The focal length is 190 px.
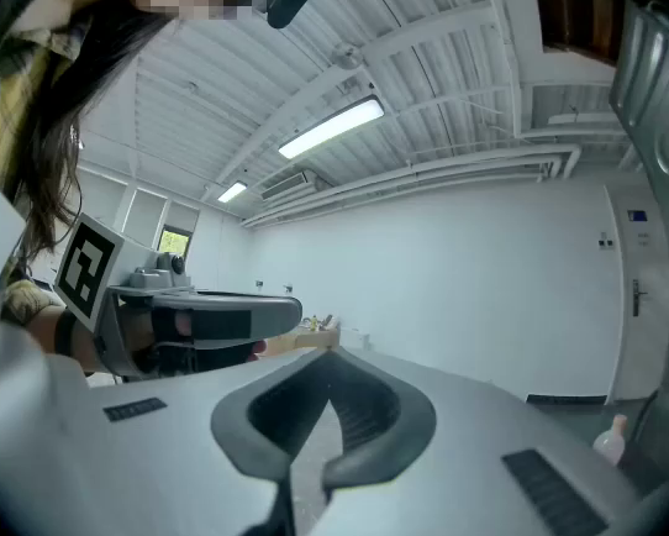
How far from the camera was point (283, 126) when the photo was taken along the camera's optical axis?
5.702ft

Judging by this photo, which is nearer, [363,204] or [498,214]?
[498,214]

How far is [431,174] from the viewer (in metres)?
1.75

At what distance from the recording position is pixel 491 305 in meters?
1.47

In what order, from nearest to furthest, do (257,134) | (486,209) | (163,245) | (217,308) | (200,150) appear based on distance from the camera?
1. (217,308)
2. (486,209)
3. (257,134)
4. (200,150)
5. (163,245)

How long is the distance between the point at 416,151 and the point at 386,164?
16.45 inches

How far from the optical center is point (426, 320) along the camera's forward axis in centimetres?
187.1

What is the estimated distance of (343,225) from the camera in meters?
2.84

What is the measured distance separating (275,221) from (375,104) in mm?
3472

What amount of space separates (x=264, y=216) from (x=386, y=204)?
2.69 meters

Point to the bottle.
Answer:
(609, 440)

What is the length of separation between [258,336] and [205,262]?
5.06 m

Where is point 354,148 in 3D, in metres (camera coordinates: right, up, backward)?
(0.239, 1.383, -1.910)

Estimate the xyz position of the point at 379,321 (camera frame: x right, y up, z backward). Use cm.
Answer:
(55.1, -66.4, -222.2)

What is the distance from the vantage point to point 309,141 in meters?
1.56

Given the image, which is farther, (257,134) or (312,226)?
(312,226)

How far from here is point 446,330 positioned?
1720 mm

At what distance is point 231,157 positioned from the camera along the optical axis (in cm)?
236.9
